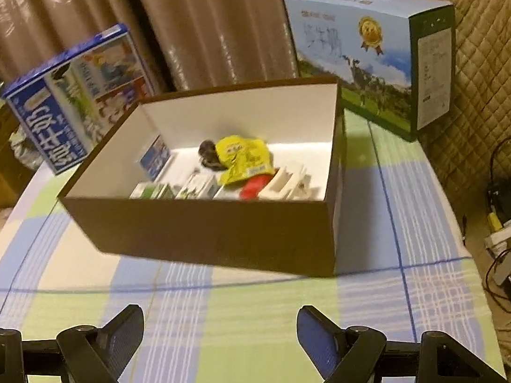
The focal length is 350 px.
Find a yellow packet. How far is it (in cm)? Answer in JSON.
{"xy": [245, 159], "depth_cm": 51.0}
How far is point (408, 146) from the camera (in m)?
0.467
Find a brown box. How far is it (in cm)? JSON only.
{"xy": [295, 115], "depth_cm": 49.8}
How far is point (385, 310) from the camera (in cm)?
32.5
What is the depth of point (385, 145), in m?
0.484
